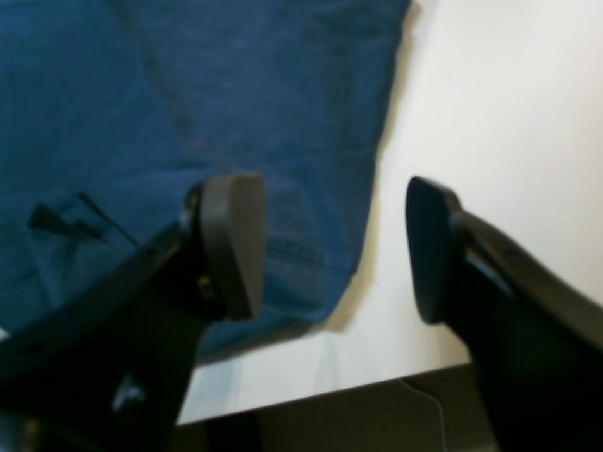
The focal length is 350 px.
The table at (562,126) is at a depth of 20.8 centimeters.
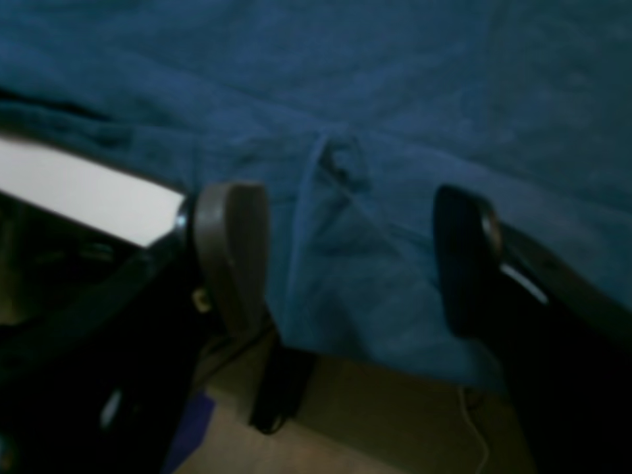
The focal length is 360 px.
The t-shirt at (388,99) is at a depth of 16.8 centimeters.
